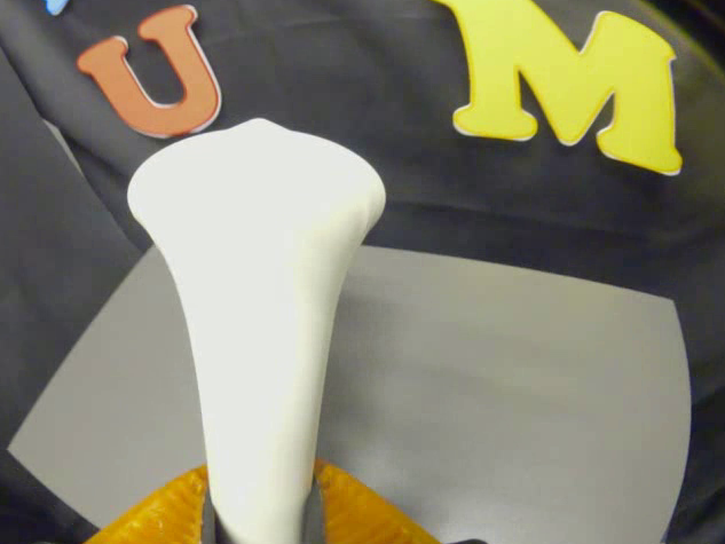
In this image, the depth of pixel (203, 511) is roughly 7.8 cm.
In this image, the depth of pixel (277, 45) is roughly 39.9 cm.
In this image, the depth of pixel (380, 277) is roughly 25.6 cm.
In this image, the depth of pixel (495, 214) is roughly 55.4 cm.
In this image, the depth of pixel (337, 351) is roughly 21.6 cm.
In this image, the depth of pixel (558, 458) is roughly 15.6 cm.
The estimated depth of pixel (128, 307) from the camera is 25.0 cm.
